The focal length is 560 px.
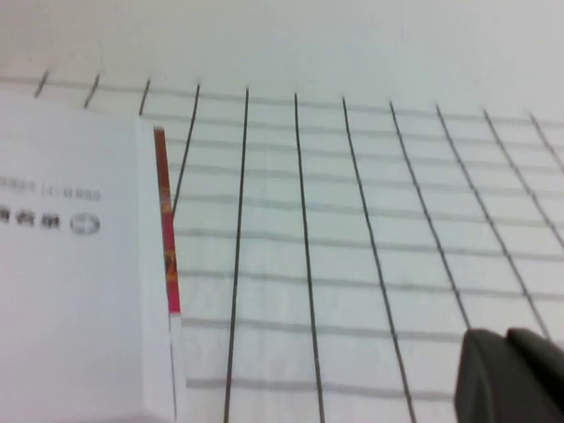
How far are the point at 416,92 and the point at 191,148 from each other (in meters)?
0.245

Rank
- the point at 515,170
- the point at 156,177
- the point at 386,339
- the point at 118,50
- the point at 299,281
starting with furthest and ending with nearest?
the point at 118,50 > the point at 515,170 > the point at 156,177 > the point at 299,281 > the point at 386,339

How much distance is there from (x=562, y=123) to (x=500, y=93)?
0.073m

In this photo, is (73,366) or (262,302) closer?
(73,366)

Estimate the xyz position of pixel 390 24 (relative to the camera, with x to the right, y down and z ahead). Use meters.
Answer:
(0.101, -0.174, 0.533)

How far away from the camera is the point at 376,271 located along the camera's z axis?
0.381 m

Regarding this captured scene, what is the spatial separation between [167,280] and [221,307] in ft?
0.129

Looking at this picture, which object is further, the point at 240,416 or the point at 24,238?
the point at 24,238

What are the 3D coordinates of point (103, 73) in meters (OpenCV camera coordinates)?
(-0.173, -0.134, 0.550)

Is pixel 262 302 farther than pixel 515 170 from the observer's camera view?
No

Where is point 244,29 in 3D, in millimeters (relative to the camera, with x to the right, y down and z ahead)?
(-35, -170, 532)

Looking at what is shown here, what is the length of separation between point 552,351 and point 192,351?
9.31 inches

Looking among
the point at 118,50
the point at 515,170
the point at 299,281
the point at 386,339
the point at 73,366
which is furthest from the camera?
the point at 118,50

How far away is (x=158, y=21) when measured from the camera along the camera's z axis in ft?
1.727

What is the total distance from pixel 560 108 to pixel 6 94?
53.6 centimetres

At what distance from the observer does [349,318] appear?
34.5 centimetres

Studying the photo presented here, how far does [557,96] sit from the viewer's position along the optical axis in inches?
22.99

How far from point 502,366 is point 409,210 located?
350mm

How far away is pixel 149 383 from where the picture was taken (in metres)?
0.283

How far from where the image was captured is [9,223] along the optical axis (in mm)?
361

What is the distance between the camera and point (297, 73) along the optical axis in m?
0.559

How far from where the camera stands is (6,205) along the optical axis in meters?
0.373

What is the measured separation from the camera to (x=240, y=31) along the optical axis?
1.748 feet
